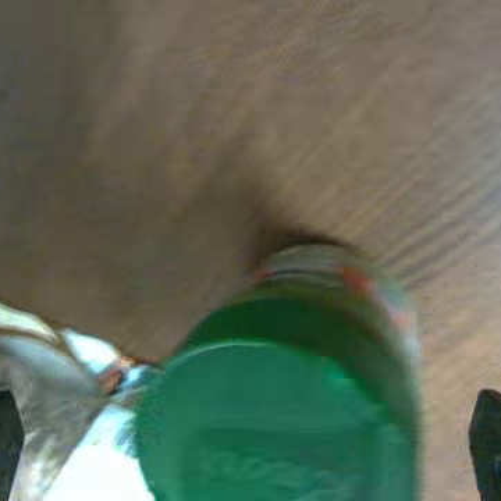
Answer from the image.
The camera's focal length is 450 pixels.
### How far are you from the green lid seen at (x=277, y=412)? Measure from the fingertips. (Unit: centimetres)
Looks like 0.9 cm.

